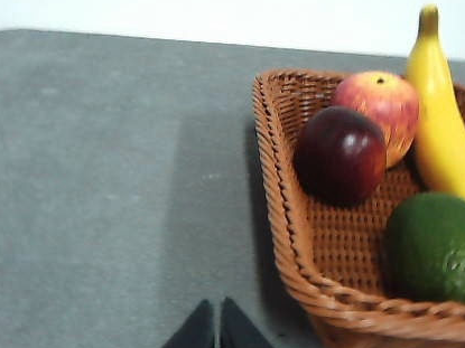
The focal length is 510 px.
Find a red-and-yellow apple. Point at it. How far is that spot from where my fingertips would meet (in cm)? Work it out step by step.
Where the fingertips would meet: pixel (221, 314), depth ≈ 12.3 cm
Red-and-yellow apple: pixel (378, 107), depth ≈ 36.3 cm
Forward = object depth − fingertip depth = 36.3 − 12.3 = 24.0 cm
Right of the fingertips ≈ 11.3 cm
Down from the fingertips ≈ -9.0 cm
Straight-line distance = √(forward² + right² + down²) = √(24.0² + 11.3² + (-9.0)²) = 28.0 cm
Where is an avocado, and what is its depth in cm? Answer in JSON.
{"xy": [444, 247], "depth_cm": 25.2}
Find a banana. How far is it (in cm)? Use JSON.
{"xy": [450, 124], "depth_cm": 37.9}
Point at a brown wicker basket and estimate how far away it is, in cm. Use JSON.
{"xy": [299, 247], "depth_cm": 23.0}
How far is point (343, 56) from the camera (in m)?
0.689
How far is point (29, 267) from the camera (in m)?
0.295
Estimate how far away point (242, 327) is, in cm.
10.5
